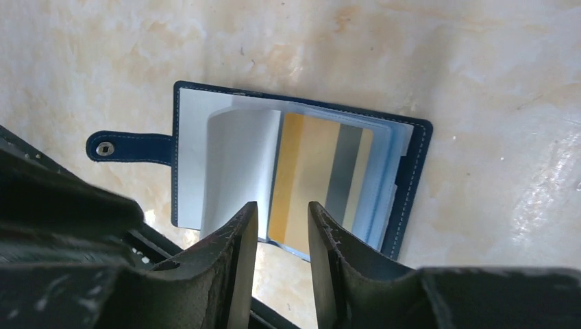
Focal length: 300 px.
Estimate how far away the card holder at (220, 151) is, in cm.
17.2
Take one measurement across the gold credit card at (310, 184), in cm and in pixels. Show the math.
True span ≈ 5.3 cm
Edge pixels: (276, 178), (359, 195)
Span in pixels = √((359 − 276)² + (195 − 178)²) = 85 px
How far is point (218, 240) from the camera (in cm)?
9.3
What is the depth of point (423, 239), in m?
0.16
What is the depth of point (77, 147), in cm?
32.4
